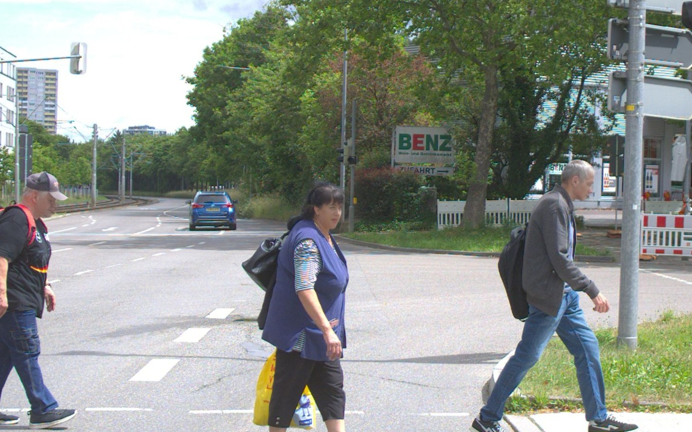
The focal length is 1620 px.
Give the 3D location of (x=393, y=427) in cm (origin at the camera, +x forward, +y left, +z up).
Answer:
(1065, -31, -139)

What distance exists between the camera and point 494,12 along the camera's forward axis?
149 feet

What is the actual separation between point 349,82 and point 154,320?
1708 inches

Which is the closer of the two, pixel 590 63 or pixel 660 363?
pixel 660 363

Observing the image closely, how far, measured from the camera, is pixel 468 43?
46.6 metres

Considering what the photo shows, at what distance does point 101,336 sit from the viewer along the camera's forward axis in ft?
53.3

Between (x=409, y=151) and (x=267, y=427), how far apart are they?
46.3 m

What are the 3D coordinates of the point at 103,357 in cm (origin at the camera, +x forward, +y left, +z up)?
(1437, 215, -125)

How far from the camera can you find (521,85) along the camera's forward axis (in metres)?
54.3

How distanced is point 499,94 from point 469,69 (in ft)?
10.6

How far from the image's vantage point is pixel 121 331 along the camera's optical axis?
16.9 metres

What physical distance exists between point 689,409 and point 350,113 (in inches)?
2012

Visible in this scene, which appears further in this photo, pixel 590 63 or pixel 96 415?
pixel 590 63

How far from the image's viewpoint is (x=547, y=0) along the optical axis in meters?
40.0

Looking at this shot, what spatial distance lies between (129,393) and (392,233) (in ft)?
121

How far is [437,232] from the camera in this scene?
47771 millimetres

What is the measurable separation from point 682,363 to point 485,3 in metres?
33.0

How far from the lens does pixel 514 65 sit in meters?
50.5

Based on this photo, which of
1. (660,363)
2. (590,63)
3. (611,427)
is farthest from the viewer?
(590,63)

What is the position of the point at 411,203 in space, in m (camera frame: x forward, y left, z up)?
(53.85, -2.17, 0.41)

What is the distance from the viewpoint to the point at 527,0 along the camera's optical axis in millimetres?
40227

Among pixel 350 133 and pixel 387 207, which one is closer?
pixel 387 207

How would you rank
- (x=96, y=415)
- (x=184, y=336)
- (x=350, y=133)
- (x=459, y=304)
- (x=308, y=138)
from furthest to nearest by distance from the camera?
(x=308, y=138), (x=350, y=133), (x=459, y=304), (x=184, y=336), (x=96, y=415)
